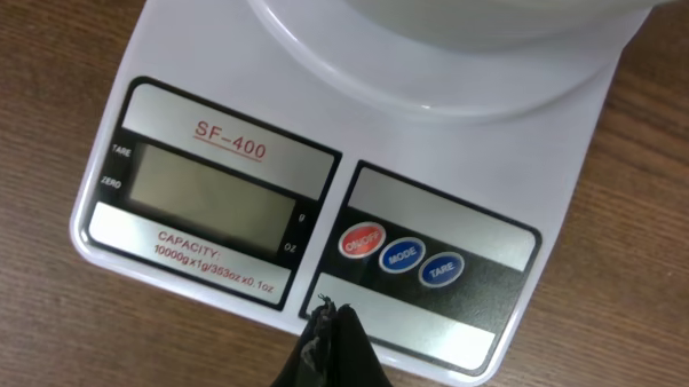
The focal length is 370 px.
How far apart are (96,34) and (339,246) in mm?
116

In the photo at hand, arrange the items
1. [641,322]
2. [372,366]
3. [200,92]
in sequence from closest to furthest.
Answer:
[372,366] < [200,92] < [641,322]

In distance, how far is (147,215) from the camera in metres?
0.117

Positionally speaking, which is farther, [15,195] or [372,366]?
[15,195]

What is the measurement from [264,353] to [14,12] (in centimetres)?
15.1

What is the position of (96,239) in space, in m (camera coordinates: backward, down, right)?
(-0.116, 0.015, -0.079)

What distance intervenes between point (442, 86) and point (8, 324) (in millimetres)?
165

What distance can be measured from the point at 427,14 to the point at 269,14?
4.4 cm

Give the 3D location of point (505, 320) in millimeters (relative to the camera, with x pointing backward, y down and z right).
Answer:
(-128, 44, 56)

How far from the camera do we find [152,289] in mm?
133

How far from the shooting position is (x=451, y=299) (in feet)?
0.414

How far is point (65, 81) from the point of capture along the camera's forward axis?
131mm

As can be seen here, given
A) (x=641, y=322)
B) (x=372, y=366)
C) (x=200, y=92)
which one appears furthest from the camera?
(x=641, y=322)

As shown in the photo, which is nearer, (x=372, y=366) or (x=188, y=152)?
(x=372, y=366)

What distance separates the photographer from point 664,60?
0.157 m

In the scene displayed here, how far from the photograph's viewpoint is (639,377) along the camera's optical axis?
15.2 cm

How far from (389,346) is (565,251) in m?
0.083

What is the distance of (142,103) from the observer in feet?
0.372

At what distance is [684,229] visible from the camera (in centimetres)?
15.6

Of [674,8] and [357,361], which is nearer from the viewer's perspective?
[357,361]

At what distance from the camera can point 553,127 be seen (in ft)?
0.411

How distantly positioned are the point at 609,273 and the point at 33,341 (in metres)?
0.220

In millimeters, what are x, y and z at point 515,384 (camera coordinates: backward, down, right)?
(-147, 76, 68)
